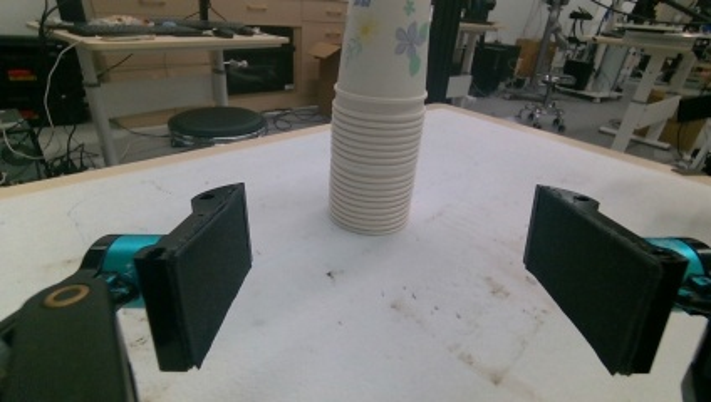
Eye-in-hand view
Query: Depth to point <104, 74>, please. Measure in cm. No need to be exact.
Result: 176 cm
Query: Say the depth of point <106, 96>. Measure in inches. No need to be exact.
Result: 60 in
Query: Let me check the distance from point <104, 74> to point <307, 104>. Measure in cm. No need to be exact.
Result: 147 cm
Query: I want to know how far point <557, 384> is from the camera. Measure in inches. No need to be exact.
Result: 7 in
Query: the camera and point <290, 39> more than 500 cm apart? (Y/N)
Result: N
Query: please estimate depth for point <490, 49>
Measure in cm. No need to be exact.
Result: 393 cm
